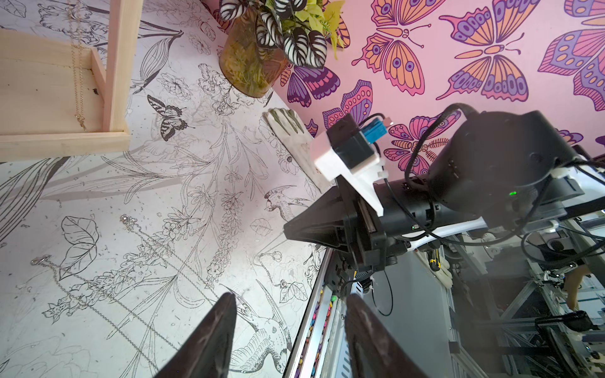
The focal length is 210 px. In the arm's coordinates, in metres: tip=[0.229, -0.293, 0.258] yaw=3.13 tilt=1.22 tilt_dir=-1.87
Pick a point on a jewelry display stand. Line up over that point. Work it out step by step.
Jewelry display stand: pixel (41, 128)
Where the gripper would land: (166, 338)
Offset right in the image: about -0.213 m
Offset up in the image: about 0.198 m
Image right, in the arm's axes = (cos(yaw), sin(yaw)) = (cos(3.13), sin(3.13)) = (-1.000, 0.012)
Image up, in the arm's axes = (-sin(yaw), cos(yaw)) = (-0.012, -1.000)
Move = offset right * image right + offset up * image up = -0.213 * (-1.000, 0.012) + 0.198 * (-0.012, -1.000) = (0.211, -0.201) m
Goal = tip + move = (0.229, -0.293) + (0.211, -0.201) = (0.440, -0.494) m
Distance to move = sqrt(0.211^2 + (-0.201)^2) = 0.291 m
Lined up already (within 0.02 m)? 0.291 >= 0.02, so no
